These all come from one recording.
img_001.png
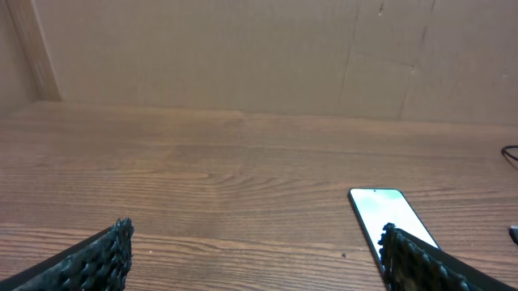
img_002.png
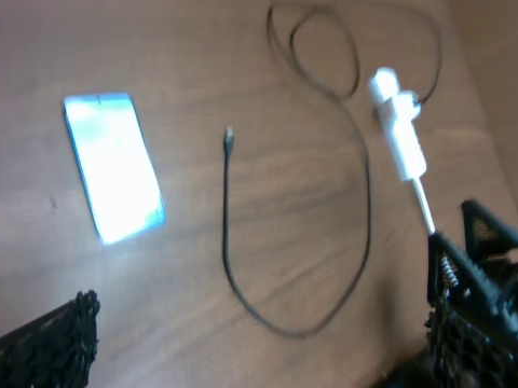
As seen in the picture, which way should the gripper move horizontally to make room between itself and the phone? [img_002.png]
right

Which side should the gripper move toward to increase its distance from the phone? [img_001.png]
left

